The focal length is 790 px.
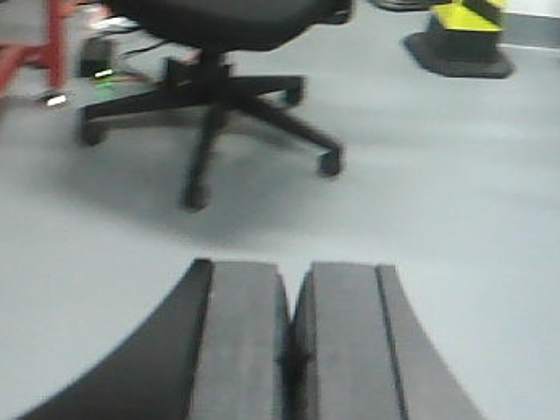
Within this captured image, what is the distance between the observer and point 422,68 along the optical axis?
99.70 inches

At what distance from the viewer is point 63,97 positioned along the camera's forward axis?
2008 millimetres

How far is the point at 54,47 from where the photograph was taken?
2.041 meters

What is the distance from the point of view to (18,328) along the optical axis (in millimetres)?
1397

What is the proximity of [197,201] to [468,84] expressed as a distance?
1.201 m

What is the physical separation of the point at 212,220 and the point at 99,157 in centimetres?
32.7

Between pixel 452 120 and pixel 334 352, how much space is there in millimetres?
2211

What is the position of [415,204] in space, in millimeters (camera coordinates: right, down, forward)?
(308, -13, 1815)

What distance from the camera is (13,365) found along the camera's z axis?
132.7 cm

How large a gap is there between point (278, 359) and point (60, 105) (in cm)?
196.1

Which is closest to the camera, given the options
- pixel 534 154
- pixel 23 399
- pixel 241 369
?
pixel 241 369

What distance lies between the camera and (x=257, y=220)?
165.6cm

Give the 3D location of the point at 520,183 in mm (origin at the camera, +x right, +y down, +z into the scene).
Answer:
(601, -68, 2001)

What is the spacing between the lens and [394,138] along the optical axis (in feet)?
6.776

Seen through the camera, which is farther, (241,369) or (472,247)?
(472,247)

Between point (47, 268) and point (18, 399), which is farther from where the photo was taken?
point (47, 268)

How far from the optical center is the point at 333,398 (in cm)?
9.3

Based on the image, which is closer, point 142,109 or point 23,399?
point 23,399

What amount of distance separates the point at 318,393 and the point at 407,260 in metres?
1.556

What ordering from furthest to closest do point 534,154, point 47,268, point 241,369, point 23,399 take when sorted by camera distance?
1. point 534,154
2. point 47,268
3. point 23,399
4. point 241,369

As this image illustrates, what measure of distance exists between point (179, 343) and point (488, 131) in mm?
2238

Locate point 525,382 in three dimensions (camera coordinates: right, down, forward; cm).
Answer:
(42.7, 29.8, 142.7)

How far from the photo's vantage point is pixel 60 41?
205.8cm
